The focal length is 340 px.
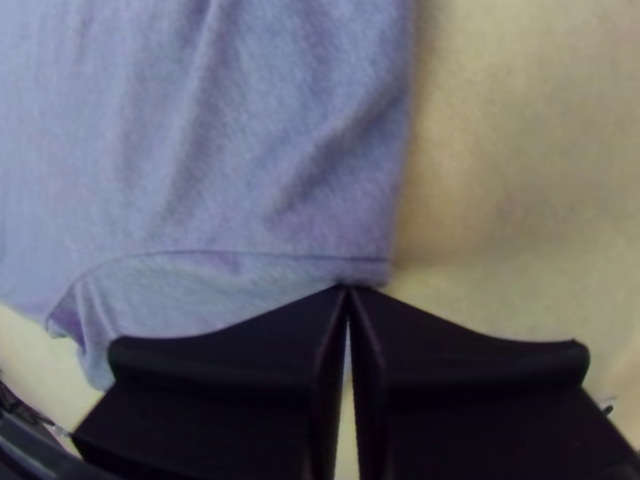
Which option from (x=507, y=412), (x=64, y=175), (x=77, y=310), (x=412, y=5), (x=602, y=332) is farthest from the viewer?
(x=77, y=310)

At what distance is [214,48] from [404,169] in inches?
3.19

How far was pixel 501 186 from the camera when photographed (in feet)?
0.35

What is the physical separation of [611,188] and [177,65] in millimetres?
179

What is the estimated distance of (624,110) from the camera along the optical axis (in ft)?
0.28

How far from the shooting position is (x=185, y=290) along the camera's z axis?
143mm

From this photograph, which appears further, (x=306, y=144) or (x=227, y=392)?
(x=306, y=144)

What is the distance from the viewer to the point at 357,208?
11.4 centimetres

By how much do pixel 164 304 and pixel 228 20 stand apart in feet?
0.41

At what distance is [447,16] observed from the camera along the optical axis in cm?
9.0

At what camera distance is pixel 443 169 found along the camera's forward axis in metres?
0.11

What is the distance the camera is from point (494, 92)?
97 mm

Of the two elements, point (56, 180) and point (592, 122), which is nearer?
point (592, 122)

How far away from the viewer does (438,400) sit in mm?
38

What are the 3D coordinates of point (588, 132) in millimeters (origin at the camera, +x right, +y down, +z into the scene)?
(98, -37, 93)

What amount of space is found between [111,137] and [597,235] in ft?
0.70

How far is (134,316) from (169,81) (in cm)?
11.7

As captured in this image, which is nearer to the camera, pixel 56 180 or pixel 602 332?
pixel 602 332

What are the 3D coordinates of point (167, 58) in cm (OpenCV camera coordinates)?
(-6.3, -7.0, 11.3)

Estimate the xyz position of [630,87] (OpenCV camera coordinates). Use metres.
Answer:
(0.119, -0.056, 0.081)

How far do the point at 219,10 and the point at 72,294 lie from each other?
17.7cm

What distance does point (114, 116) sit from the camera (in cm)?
12.7

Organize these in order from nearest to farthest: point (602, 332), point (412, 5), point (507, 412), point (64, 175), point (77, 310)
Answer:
point (507, 412) < point (412, 5) < point (602, 332) < point (64, 175) < point (77, 310)
